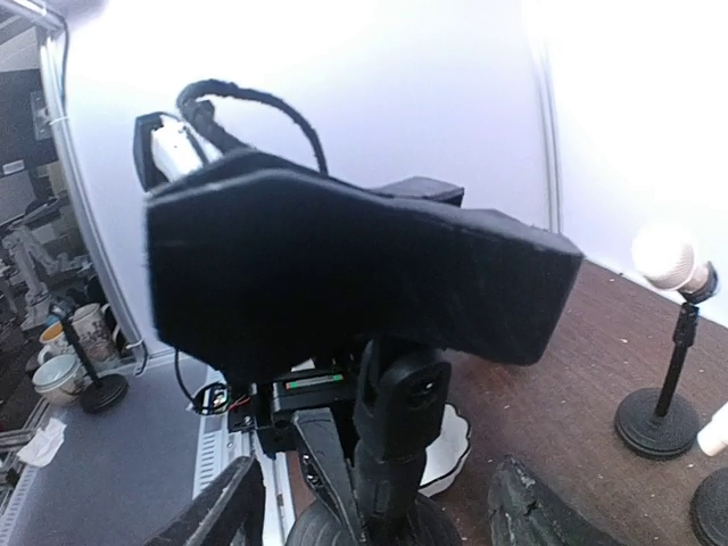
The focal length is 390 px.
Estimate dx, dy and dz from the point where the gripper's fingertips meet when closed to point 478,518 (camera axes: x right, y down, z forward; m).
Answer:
(0.107, 0.195, 0.231)

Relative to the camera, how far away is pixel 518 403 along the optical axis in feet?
1.517

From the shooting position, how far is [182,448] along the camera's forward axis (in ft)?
1.553

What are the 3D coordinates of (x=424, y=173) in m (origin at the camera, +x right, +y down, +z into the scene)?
(0.114, -0.201, 0.780)

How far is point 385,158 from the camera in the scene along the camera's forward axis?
747 mm

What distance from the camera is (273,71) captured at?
24.87 inches

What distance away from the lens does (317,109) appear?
0.679 m

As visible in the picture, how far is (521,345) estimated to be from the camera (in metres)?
0.069

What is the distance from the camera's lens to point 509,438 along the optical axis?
41.2cm

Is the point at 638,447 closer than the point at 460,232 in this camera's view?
No

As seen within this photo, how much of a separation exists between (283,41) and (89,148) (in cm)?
42.1

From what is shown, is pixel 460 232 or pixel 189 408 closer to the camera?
pixel 460 232

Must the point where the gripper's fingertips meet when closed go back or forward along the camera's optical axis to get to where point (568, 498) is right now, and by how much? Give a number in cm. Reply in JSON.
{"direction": "forward", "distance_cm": 22.1}

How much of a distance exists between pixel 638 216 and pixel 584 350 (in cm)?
33.9

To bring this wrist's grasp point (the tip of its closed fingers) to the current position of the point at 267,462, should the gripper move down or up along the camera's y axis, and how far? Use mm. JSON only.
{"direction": "down", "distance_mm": 192}

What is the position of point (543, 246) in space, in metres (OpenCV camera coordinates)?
(0.030, -0.004, 0.062)

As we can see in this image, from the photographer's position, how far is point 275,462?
0.442 meters

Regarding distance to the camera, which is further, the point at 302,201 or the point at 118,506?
the point at 118,506

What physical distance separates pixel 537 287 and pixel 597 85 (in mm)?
824

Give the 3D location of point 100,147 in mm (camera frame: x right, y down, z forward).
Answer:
(-507, -231, 579)

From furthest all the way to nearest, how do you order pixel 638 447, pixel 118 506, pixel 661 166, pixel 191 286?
pixel 661 166 → pixel 118 506 → pixel 638 447 → pixel 191 286

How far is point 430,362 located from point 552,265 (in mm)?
35

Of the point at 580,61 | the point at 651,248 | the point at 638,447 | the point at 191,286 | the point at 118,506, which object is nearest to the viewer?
the point at 191,286

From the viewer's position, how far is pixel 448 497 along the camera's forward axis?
356mm

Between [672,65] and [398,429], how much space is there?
2.422 feet

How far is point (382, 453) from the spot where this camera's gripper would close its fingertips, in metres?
0.007

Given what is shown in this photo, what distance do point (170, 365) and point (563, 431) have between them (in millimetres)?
699
